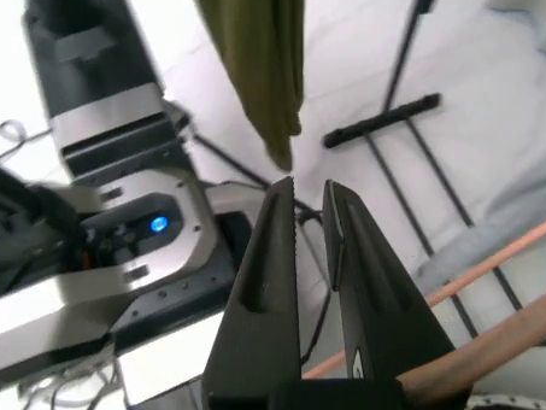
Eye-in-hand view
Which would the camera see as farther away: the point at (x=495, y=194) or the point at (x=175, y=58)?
the point at (x=175, y=58)
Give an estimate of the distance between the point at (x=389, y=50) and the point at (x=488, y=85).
0.34 meters
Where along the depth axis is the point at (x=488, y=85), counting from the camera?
1.24 meters
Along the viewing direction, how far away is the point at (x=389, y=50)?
1.33 meters
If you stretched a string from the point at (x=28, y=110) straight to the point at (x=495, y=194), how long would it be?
1.58 meters
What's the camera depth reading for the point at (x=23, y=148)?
1.34 meters
